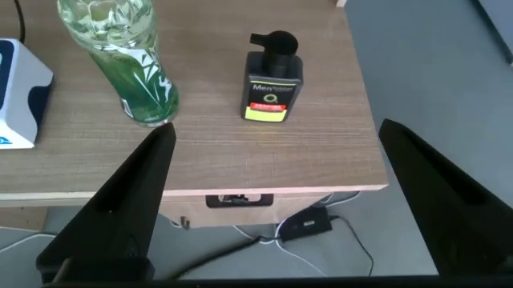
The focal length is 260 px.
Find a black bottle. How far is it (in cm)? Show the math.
Position in the image: (273, 76)
Edge pixels: (245, 73), (302, 79)
Apparent size = √((302 − 245)² + (79 − 73)²) = 57 px
Real size ≈ 6.4 cm
Distance = focal length × real size / apparent size = 260 × 6.4 / 57 = 29.2 cm
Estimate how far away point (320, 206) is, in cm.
110.7
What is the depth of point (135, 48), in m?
0.236
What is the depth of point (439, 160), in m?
0.092
